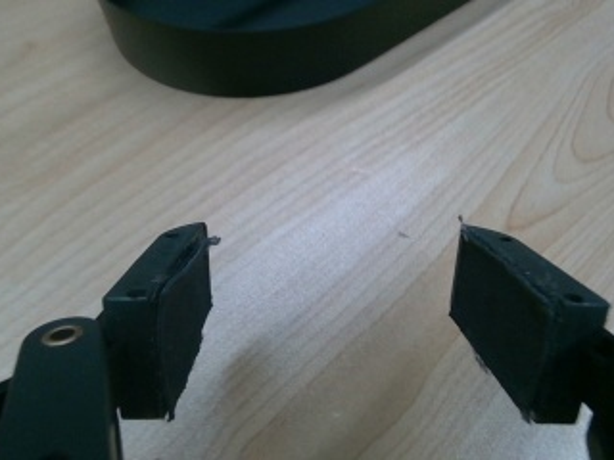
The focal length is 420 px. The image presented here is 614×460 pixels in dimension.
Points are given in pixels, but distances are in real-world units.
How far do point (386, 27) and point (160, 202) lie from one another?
0.124m

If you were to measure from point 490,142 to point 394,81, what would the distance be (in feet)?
0.163

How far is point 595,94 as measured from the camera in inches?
7.06

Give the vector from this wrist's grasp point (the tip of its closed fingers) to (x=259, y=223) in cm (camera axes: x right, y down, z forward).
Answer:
(-2.2, -1.0, 3.0)

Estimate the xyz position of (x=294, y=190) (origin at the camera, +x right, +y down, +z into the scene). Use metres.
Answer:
(-0.005, -0.014, 0.152)

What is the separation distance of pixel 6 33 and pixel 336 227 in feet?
0.667

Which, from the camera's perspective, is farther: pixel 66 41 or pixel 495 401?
pixel 66 41

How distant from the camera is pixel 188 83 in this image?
176mm

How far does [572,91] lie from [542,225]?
3.02 inches

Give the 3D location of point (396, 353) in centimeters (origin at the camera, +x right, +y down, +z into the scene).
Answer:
(2.5, 3.5, 12.0)

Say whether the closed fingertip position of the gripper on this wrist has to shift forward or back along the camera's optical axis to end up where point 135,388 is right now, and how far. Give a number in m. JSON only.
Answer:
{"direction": "back", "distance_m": 0.044}

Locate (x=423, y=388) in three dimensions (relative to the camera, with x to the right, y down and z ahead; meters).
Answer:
(0.032, 0.043, 0.115)

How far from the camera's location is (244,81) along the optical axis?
17.2 centimetres

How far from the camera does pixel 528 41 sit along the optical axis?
200 millimetres

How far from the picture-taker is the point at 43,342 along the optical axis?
0.062 metres

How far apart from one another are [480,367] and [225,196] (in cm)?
9.8

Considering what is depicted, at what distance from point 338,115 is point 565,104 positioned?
3.73 inches

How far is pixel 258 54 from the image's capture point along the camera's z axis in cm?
16.3

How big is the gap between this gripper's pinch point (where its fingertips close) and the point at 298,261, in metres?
0.023

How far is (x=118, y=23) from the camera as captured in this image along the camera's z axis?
172mm

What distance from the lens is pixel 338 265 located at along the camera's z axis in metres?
0.135

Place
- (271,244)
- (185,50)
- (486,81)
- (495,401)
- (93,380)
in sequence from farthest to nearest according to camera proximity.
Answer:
(486,81) > (185,50) > (271,244) > (495,401) > (93,380)

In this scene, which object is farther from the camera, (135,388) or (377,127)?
(377,127)

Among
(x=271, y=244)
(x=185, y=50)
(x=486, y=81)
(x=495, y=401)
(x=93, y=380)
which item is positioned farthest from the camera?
(x=486, y=81)

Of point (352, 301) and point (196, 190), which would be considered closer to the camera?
point (352, 301)

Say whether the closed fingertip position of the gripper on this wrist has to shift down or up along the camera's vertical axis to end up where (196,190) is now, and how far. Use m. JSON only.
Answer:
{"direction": "up", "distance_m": 0.022}

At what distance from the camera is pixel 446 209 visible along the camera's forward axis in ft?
0.482
